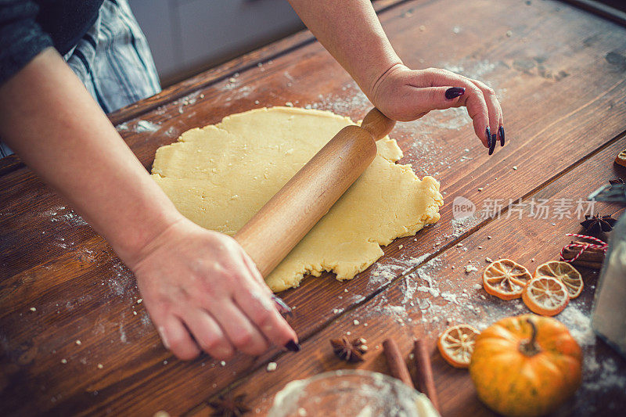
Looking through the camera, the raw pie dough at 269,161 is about 79 centimetres away.
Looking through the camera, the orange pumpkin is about 52 centimetres away.
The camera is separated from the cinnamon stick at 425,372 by 57 centimetres.
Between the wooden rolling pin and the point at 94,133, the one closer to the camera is the point at 94,133.
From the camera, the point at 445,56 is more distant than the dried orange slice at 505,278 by 32 centimetres.
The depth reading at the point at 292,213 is 66 centimetres.
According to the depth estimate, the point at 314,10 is 78 centimetres from the camera.
